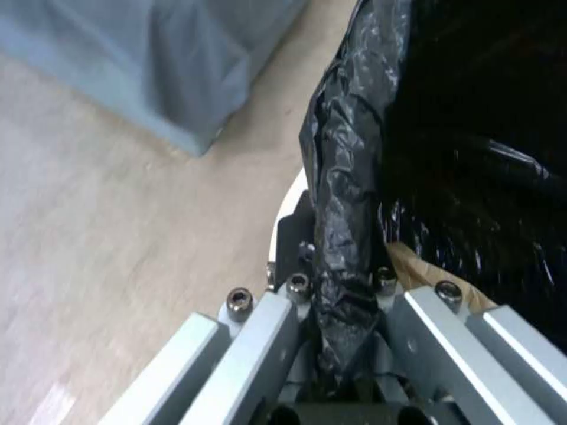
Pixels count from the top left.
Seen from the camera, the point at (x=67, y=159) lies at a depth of 62.7 centimetres.
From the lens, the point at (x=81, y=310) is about 48.3 centimetres away.
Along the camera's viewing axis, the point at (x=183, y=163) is 59.5 centimetres out.
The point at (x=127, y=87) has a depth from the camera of 53.0 centimetres.
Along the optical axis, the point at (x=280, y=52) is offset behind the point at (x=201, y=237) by 19.6 centimetres.
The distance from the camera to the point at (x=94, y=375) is 43.9 centimetres.
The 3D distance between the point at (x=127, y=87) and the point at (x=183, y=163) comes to 14.4 centimetres.
